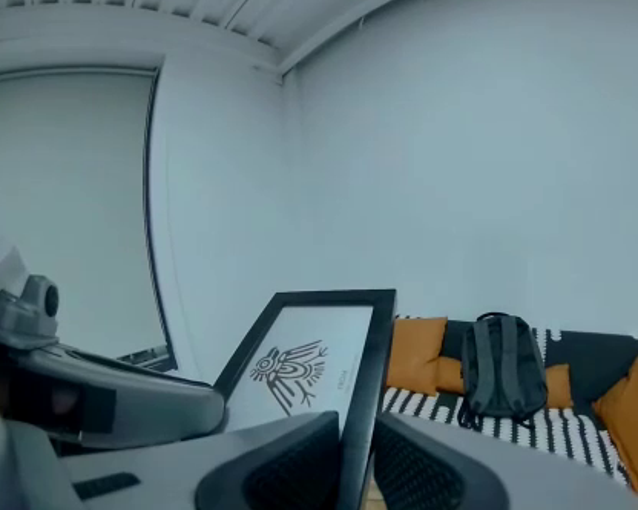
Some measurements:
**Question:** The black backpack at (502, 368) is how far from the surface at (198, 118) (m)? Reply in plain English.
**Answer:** The 3D distance between the surface at (198, 118) and the black backpack at (502, 368) comes to 2.27 metres.

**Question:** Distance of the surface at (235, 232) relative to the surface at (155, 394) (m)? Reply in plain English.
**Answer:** The direct distance between the surface at (155, 394) and the surface at (235, 232) works out to 1.67 metres.

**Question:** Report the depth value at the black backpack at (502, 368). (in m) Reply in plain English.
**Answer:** Relative to the camera, the black backpack at (502, 368) sits at a depth of 0.65 metres.

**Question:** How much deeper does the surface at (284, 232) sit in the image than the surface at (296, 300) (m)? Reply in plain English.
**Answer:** Relative to the surface at (296, 300), the surface at (284, 232) is further back by 1.71 metres.

